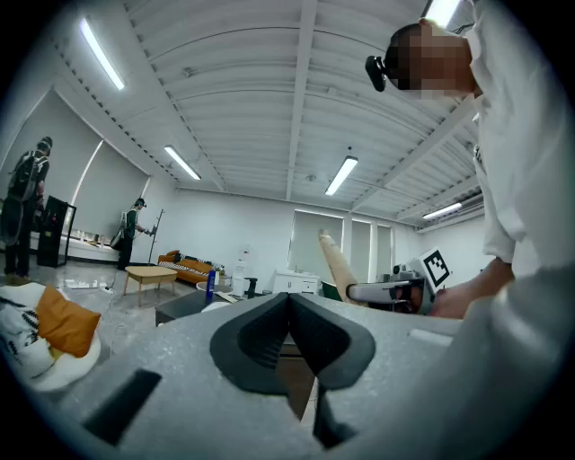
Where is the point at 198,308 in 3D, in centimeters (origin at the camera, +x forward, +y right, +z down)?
(60.3, -49.4, 45.4)

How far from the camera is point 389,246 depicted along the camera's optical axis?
3.991 m

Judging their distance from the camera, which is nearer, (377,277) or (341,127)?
(341,127)

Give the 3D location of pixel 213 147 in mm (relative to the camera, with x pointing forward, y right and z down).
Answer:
(2313, -1494, -1591)

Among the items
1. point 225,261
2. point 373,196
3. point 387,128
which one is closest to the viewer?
point 387,128

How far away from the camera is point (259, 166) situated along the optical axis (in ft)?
9.234

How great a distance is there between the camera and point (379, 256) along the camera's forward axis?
3.894m

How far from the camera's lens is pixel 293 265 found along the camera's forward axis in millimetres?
3687

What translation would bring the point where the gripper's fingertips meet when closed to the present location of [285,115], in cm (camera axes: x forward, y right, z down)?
(146.8, -4.1, -160.1)

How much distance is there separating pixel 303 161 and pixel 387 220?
378.4cm

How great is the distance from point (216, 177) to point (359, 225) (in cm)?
451.9

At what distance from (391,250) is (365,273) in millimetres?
1306

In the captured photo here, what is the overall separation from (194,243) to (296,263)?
308.5 cm

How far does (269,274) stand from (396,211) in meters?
4.420

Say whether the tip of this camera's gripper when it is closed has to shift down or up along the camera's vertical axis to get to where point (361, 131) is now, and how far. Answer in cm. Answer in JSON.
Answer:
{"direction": "up", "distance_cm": 143.8}

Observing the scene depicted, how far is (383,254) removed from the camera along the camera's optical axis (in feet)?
12.842

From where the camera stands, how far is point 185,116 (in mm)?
1524

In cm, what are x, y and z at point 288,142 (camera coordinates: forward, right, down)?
(207.8, 2.0, -142.3)

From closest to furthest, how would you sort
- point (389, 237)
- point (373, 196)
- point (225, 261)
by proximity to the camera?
point (373, 196) < point (225, 261) < point (389, 237)

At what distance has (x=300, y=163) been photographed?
258.7 cm

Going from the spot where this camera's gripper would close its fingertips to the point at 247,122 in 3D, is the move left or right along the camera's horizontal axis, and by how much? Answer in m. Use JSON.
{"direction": "left", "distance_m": 0.622}

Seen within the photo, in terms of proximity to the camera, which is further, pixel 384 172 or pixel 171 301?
pixel 384 172

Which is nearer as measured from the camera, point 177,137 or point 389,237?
point 177,137

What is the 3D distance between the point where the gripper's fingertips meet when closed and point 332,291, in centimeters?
330.7

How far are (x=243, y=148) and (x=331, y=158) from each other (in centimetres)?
167.9

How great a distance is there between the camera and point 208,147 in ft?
7.575

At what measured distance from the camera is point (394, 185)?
8.399 feet
